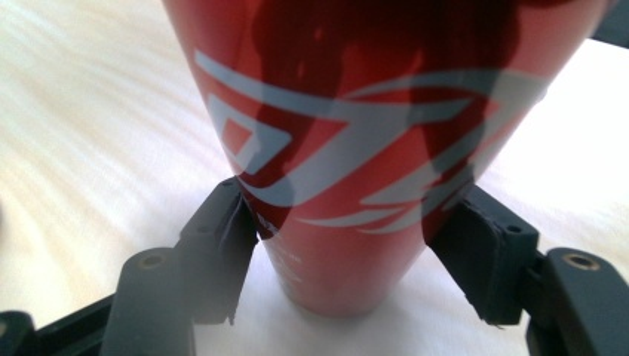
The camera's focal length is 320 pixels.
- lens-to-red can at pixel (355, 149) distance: 4 centimeters
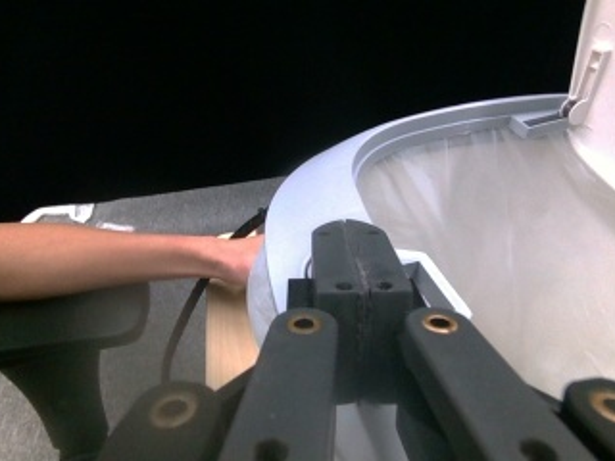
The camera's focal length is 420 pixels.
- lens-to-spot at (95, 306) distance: 38 centimeters
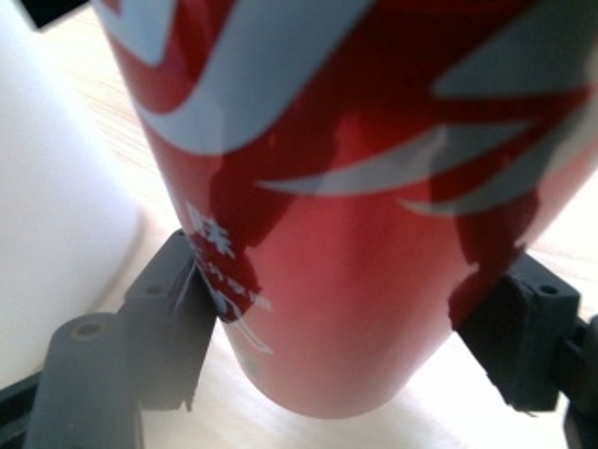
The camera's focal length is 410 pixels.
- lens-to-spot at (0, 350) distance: 18 centimeters
